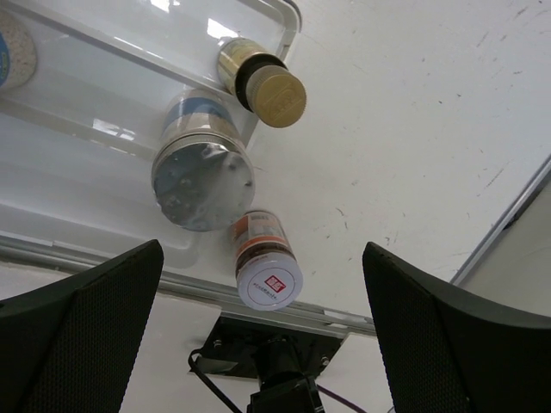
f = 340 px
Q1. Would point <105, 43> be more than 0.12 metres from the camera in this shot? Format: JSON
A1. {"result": true}

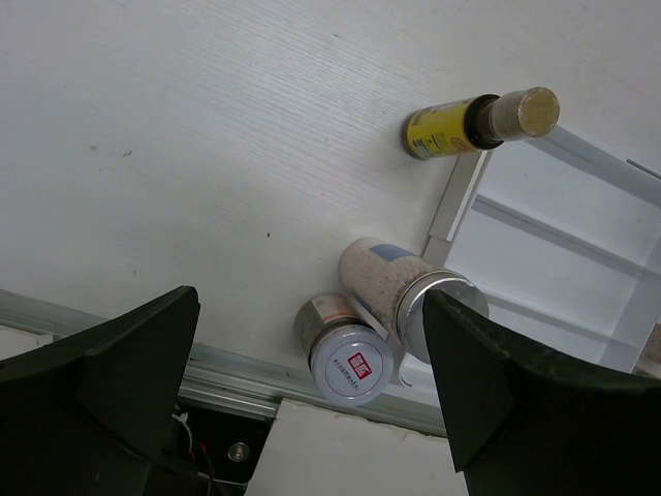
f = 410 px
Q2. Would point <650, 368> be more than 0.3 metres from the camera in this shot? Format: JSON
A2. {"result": true}

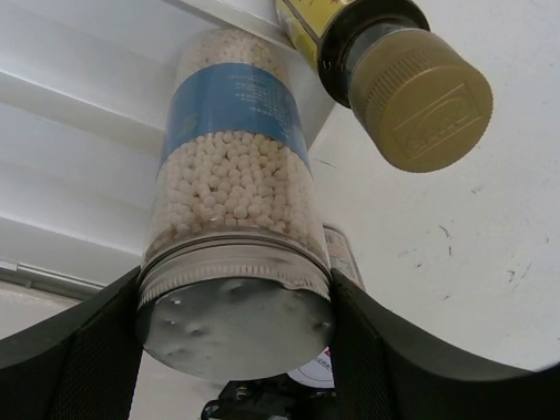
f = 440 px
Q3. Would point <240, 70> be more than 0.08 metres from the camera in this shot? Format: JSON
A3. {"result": true}

